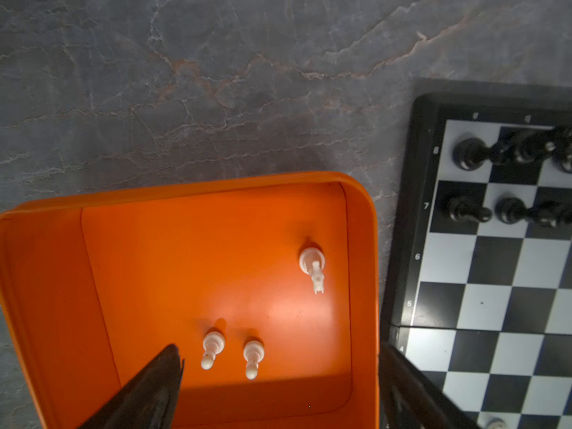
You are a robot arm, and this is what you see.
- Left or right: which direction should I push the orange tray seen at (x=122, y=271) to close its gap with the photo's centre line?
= right
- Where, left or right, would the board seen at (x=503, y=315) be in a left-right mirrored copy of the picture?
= left
